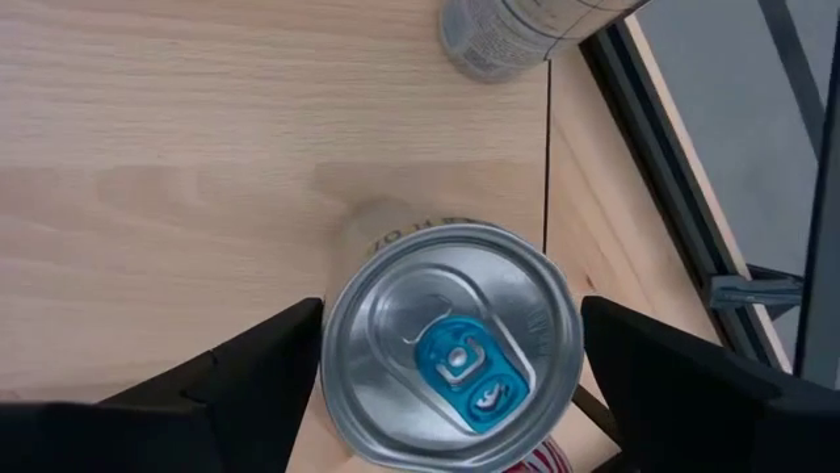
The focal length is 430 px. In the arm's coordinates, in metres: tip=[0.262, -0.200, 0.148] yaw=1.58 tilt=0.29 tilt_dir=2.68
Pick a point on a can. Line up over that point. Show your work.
Can: at (453, 346)
Where the gripper would land: (457, 311)
Offset right in the image ≈ -0.005 m
Offset up in the image ≈ -0.002 m
Image right, in the arm's axes = (cos(yaw), sin(yaw)) = (cos(1.58), sin(1.58)) = (-0.009, 1.000)
Image up, in the arm's axes = (-sin(yaw), cos(yaw)) = (-1.000, -0.009)
Move = offset right · image right + offset up · image up = -0.005 · (-0.009, 1.000) + (-0.002) · (-1.000, -0.009) = (0.002, -0.005) m
Goal = tip + move = (0.262, -0.200) + (0.002, -0.005) = (0.264, -0.205) m
Distance to move = √(0.002² + (-0.005)²) = 0.005 m
Already lined up (within 0.02 m)? 0.005 < 0.02, so yes
